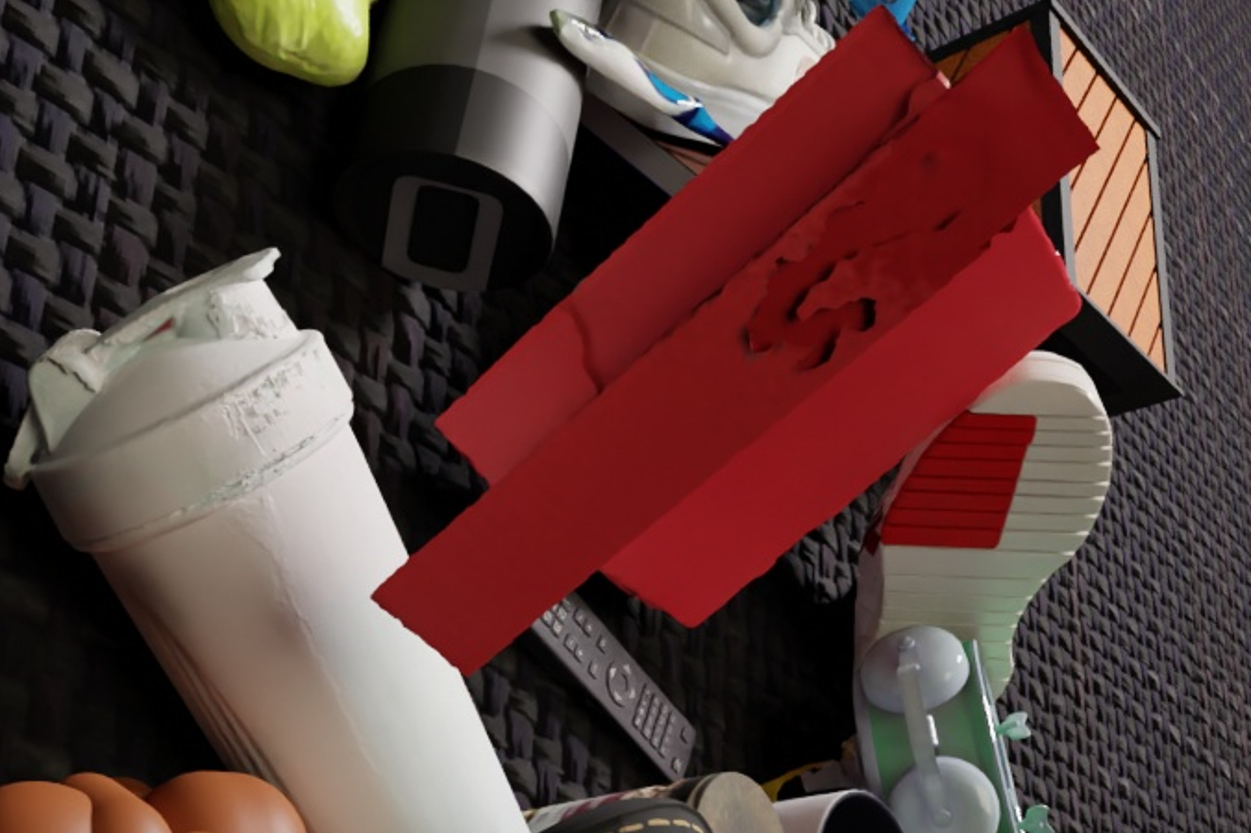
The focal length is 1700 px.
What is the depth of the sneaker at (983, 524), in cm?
79.7
